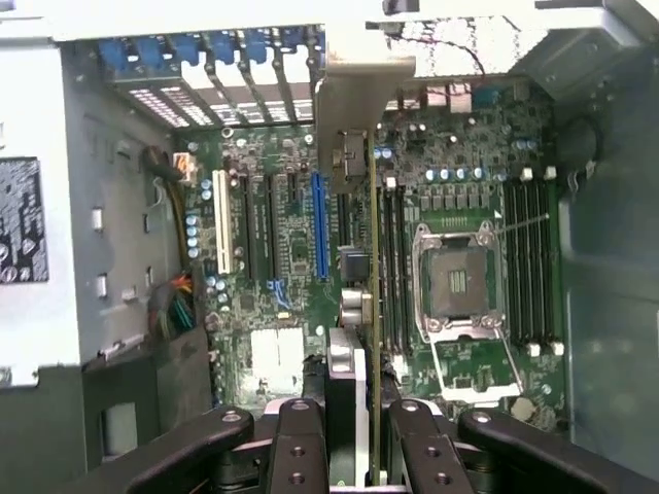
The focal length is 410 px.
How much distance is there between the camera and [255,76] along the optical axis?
251mm

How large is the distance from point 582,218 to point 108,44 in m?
0.351

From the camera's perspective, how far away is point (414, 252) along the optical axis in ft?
1.147

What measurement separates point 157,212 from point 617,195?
0.334 meters

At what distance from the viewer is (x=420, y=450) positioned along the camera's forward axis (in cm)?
8.5

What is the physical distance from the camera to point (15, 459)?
206mm

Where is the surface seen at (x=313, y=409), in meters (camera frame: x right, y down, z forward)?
(-0.004, 0.042, 0.107)

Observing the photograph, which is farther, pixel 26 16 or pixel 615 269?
pixel 615 269

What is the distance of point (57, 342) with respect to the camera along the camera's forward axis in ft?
0.674

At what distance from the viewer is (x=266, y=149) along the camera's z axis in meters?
0.349

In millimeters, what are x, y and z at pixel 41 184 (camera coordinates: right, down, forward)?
(-146, -34, 204)

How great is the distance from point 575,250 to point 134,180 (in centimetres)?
34.6

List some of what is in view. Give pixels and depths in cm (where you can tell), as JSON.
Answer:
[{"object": "green motherboard", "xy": [278, 236], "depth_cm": 35.0}, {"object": "gpu", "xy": [353, 186]}]

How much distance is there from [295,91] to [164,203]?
0.137 metres

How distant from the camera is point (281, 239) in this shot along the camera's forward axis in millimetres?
350

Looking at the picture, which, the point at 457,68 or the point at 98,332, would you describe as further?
the point at 457,68

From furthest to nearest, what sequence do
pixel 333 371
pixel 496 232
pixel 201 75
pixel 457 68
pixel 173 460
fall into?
pixel 496 232 > pixel 457 68 > pixel 201 75 > pixel 333 371 > pixel 173 460

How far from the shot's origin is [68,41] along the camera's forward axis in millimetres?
210
